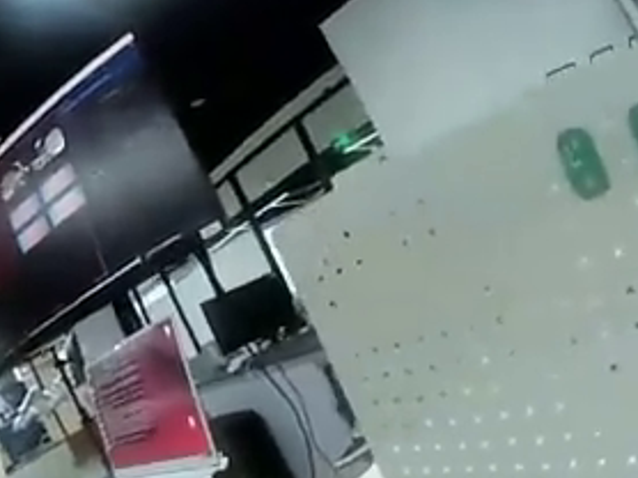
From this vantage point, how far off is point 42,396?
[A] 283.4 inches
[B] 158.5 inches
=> B
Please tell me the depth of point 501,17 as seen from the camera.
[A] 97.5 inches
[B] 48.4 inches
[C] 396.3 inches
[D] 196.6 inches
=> A
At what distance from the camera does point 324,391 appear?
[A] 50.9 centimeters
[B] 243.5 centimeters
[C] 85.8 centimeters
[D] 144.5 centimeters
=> B
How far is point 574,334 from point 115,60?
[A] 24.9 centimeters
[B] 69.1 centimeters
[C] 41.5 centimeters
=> B
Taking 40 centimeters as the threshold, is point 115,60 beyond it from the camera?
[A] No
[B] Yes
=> B
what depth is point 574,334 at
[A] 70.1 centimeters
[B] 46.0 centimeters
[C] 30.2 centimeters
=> C
